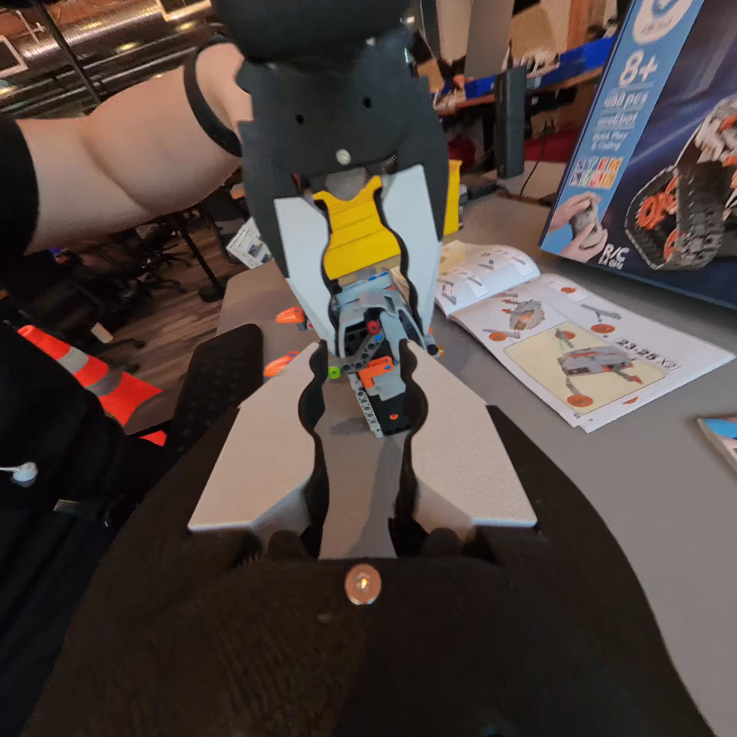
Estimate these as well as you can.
(1) Answer this for the image: the surface at column 359, row 538 closer to the camera than the surface at column 435, row 689? Write 1 for yes and 0 for no.
Solution: 0
(2) Depth check: is the surface at column 695, row 514 in front of the surface at column 682, row 291 from the camera's point of view? Write 1 for yes and 0 for no.
Solution: 1
(3) Find the distance between the surface at column 483, row 240 and the camera. In cm, please.
Solution: 47.7 centimeters.
(4) Am I right that the surface at column 680, row 516 is closer to the camera than the surface at column 541, row 526, or not? Write 1 for yes and 0 for no.
Solution: 0
(5) If you measured straight from the surface at column 680, row 516 to the surface at column 359, row 538 with a ruler, what would you get, in cm?
Solution: 17.7 centimeters.
